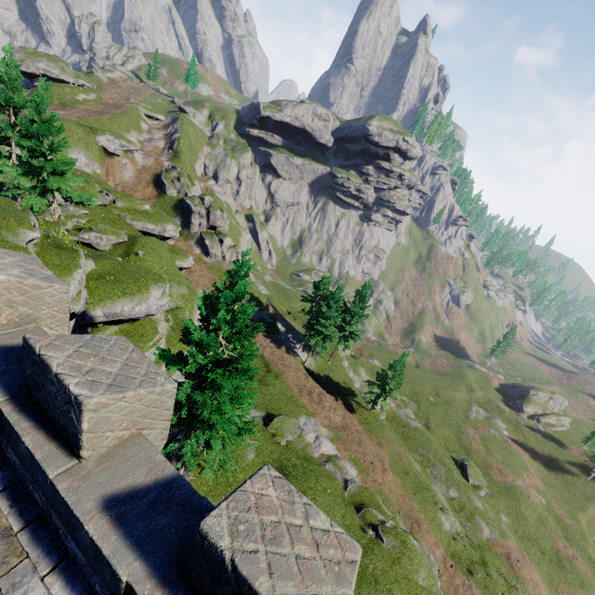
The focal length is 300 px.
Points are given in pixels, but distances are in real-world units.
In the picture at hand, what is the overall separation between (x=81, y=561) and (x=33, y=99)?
25.0 m

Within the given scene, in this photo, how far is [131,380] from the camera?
3713 mm

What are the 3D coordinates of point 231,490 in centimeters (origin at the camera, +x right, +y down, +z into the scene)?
(-434, 1260, 1944)

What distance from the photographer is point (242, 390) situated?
50.6 feet

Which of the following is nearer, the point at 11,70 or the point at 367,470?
the point at 11,70

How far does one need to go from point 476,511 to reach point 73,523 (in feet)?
150

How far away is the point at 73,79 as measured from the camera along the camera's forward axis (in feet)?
203

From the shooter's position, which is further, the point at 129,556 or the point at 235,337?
the point at 235,337

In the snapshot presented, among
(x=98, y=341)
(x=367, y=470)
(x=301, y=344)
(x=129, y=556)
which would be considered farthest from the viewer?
(x=301, y=344)

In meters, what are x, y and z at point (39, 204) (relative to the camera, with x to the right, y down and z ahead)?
(-17.06, -6.18, 19.67)

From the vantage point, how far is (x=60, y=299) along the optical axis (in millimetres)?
5305

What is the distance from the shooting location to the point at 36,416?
3693 millimetres

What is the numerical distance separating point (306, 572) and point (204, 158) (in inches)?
3108

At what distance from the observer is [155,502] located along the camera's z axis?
330 cm

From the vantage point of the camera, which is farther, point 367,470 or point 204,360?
point 367,470

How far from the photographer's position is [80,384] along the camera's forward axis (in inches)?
125

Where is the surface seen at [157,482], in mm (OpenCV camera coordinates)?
(-1635, 2167, 3477)

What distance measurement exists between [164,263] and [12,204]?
517 inches

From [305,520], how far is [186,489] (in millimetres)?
1453

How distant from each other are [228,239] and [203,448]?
3725 cm

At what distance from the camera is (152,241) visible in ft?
99.4

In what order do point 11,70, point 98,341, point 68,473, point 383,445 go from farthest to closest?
point 383,445, point 11,70, point 98,341, point 68,473

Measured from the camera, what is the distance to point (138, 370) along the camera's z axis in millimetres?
4008
